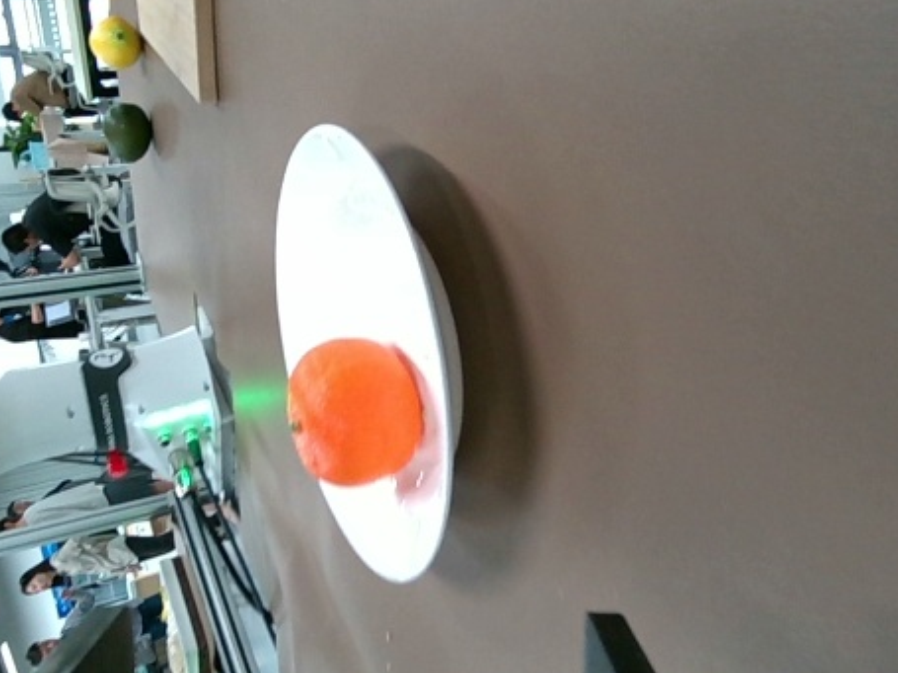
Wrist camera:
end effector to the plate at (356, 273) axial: 0.24 metres
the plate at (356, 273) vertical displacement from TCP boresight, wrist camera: Up: 0.07 metres
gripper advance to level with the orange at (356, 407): 0.19 metres
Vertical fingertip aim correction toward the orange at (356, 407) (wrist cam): Up
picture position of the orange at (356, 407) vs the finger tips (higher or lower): Higher
